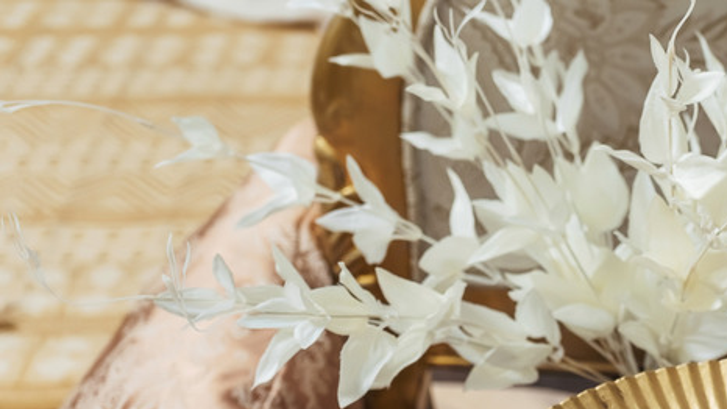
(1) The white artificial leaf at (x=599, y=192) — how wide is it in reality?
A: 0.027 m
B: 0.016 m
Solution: A: 0.027 m
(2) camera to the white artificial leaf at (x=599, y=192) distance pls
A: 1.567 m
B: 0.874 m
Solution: B: 0.874 m
